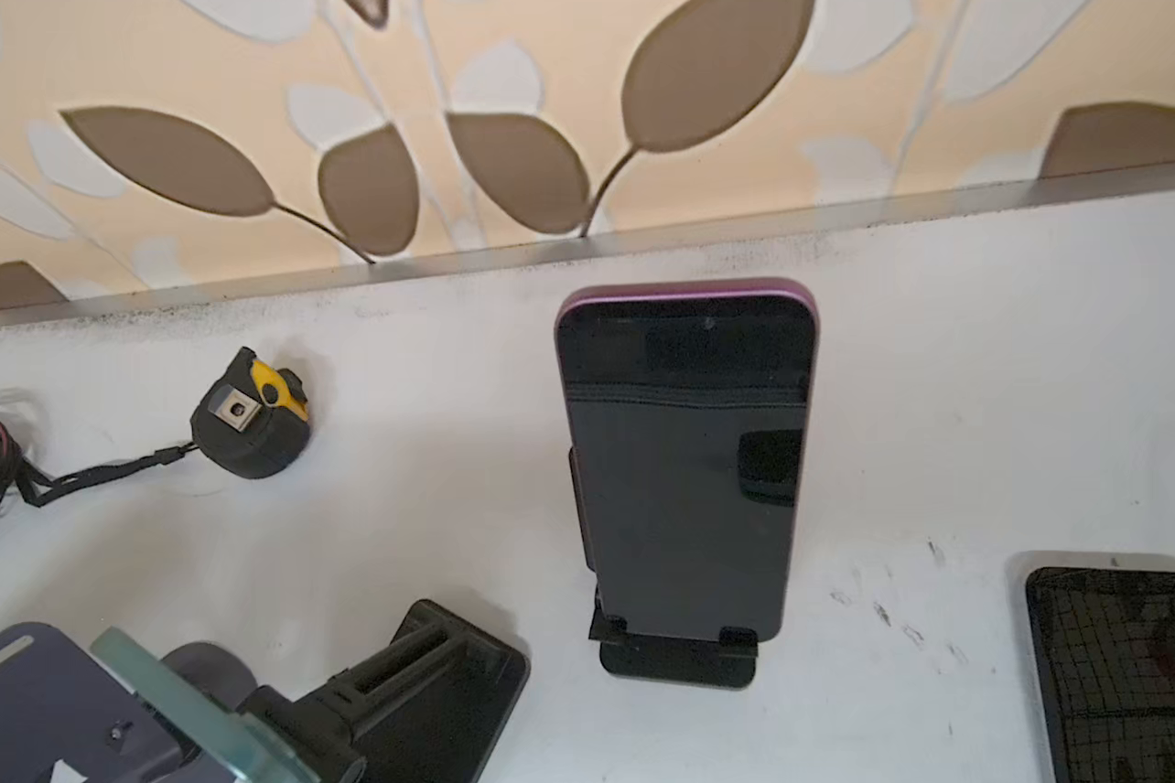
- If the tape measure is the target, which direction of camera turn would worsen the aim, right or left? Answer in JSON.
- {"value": "right"}
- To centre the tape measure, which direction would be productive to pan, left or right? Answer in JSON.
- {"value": "left"}
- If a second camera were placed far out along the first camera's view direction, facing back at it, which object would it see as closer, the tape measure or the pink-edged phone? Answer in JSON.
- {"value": "the tape measure"}
